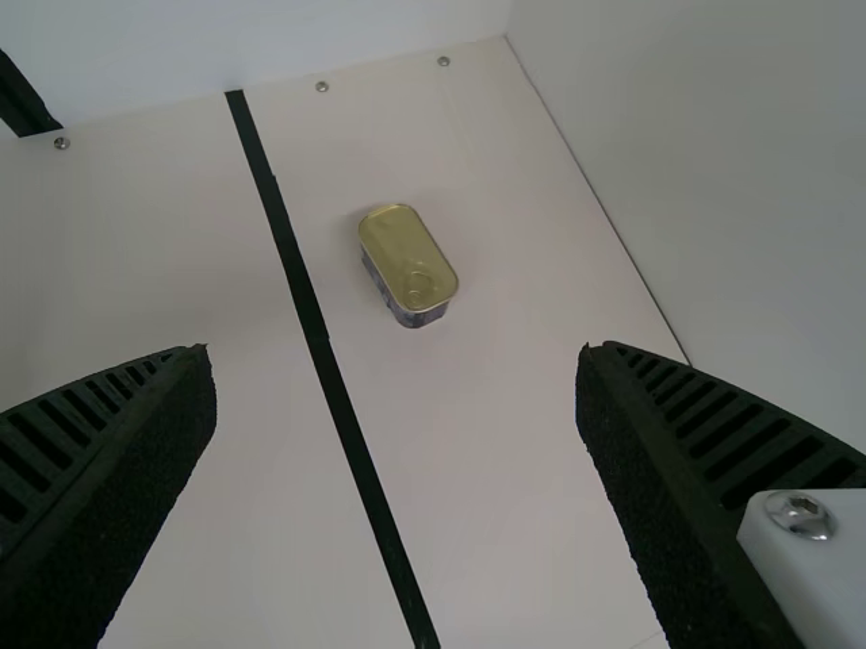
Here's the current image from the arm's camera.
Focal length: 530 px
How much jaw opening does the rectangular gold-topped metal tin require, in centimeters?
5.9 centimeters
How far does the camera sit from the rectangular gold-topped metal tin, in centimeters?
44.1 centimeters
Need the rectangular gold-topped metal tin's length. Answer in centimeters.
10.7 centimeters
